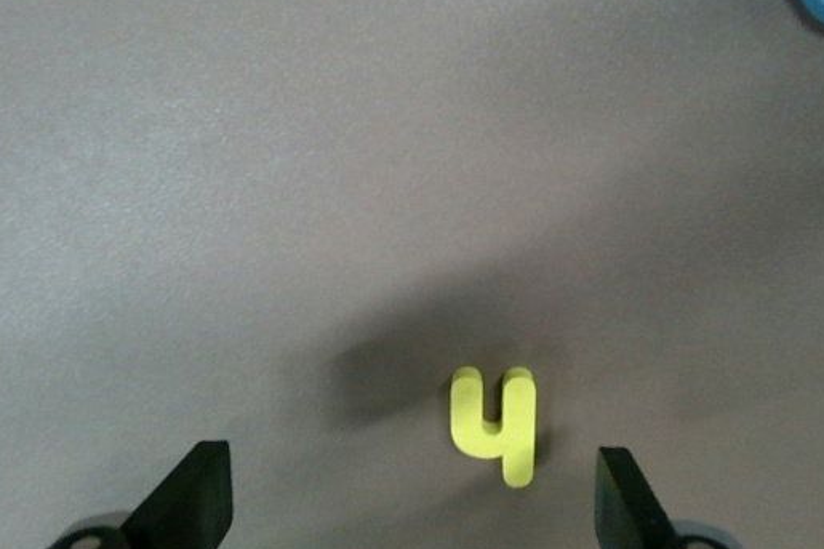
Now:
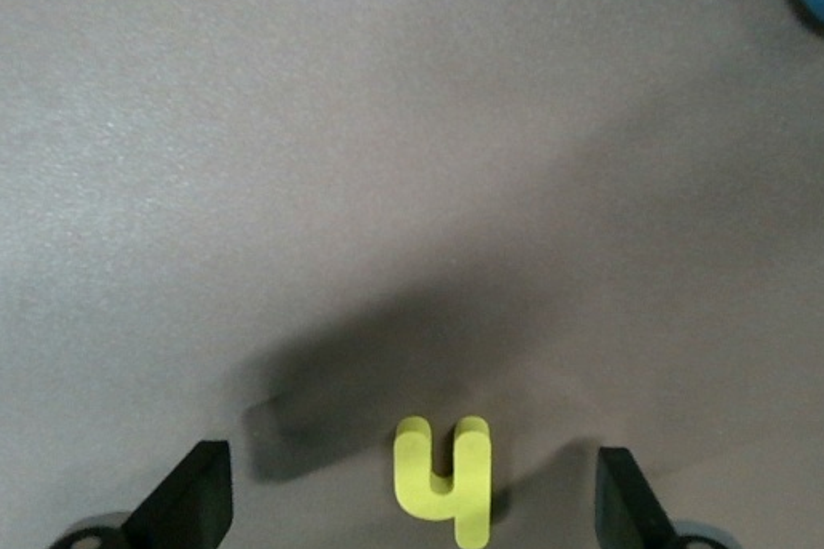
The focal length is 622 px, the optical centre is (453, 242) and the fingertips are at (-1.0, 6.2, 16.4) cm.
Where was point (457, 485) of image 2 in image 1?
[505, 426]
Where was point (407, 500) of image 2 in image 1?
[461, 439]
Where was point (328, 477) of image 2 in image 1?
[391, 422]
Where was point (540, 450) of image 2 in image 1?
[578, 399]
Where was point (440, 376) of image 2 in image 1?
[491, 334]
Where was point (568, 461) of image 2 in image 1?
[604, 410]
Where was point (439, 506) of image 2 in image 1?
[489, 445]
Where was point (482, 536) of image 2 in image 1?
[527, 474]
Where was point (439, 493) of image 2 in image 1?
[489, 434]
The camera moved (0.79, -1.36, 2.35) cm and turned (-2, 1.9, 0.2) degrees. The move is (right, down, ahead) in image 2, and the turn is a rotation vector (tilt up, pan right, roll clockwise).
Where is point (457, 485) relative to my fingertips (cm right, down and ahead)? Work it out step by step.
Match in image 1: (505, 426)
Lens distortion: small
With the camera's turn undone = (505, 426) rotated by (2, -1.9, -0.2) degrees = (484, 402)
Parallax in y = 402 − 485 = -83 px
Pixels from centre = 402 − 242 = 160 px
Depth = (focal length × move down − pixels from centre × move ahead) ÷ parallax = (622 × (-1.36) − 160 × 2.35) ÷ (-83) = (-845.92 − 376) ÷ (-83) = -1221.92 ÷ (-83) = 14.7 cm
Right of the camera = (x − centre x) × depth ÷ focal length = (457 − 453) × 14.7 ÷ 622 = 0.1 cm
Down from the camera = (y − centre y) × depth ÷ focal length = (485 − 242) × 14.7 ÷ 622 = 5.7 cm
Offset = (right, down, depth) − fingertips = (0.1, 5.7, 14.7) − (-1.0, 6.2, 16.4) = (1.1, -0.5, -1.7) cm
Between the fingers? yes
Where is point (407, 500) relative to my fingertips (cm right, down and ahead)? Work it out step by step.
Match in image 1: (461, 439)
Lens distortion: small
With the camera's turn undone = (461, 439) rotated by (2, -1.9, -0.2) degrees = (441, 415)
Parallax in y = 415 − 500 = -85 px
Pixels from centre = 415 − 242 = 173 px
Depth = (focal length × move down − pixels from centre × move ahead) ÷ parallax = (622 × (-1.36) − 173 × 2.35) ÷ (-85) = (-845.92 − 406.55) ÷ (-85) = -1252.47 ÷ (-85) = 14.7 cm
Right of the camera = (x − centre x) × depth ÷ focal length = (407 − 453) × 14.7 ÷ 622 = -1.1 cm
Down from the camera = (y − centre y) × depth ÷ focal length = (500 − 242) × 14.7 ÷ 622 = 6.1 cm
Offset = (right, down, depth) − fingertips = (-1.1, 6.1, 14.7) − (-1.0, 6.2, 16.4) = (-0.1, -0.1, -1.7) cm
Between the fingers? yes
